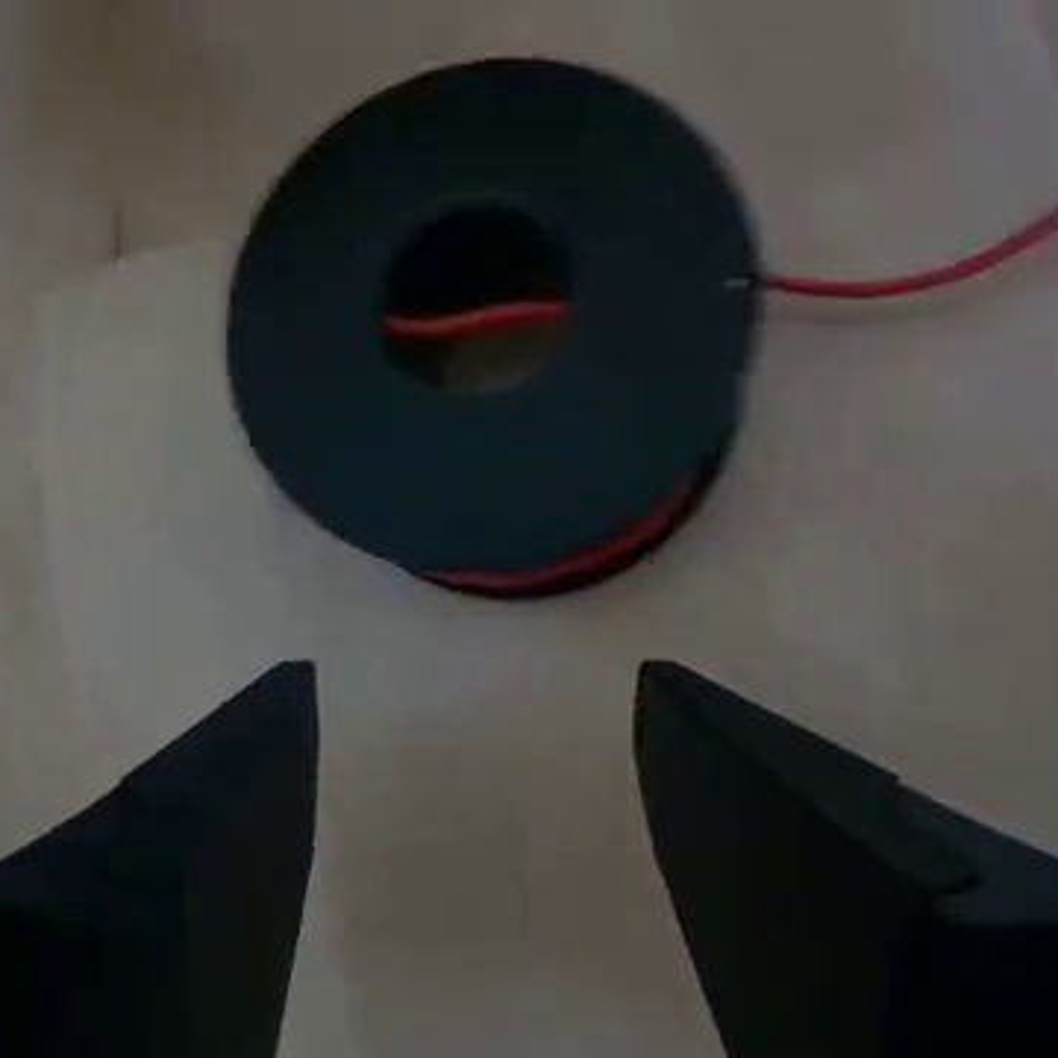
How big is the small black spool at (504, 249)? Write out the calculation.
Real span ≈ 6.6 cm
Edges: (444, 584), (538, 63)
Apparent span = √((538 − 444)² + (584 − 63)²) = 529 px
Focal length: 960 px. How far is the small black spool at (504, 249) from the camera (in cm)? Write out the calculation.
Depth = focal length × real span / apparent span = 960 × 6.6 / 529 = 12.0 cm
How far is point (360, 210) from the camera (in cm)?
12.2
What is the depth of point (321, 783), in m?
0.15
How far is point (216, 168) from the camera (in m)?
0.17
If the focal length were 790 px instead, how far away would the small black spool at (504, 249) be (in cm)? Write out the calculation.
Depth = focal length × real span / apparent span = 790 × 6.6 / 529 = 9.9 cm
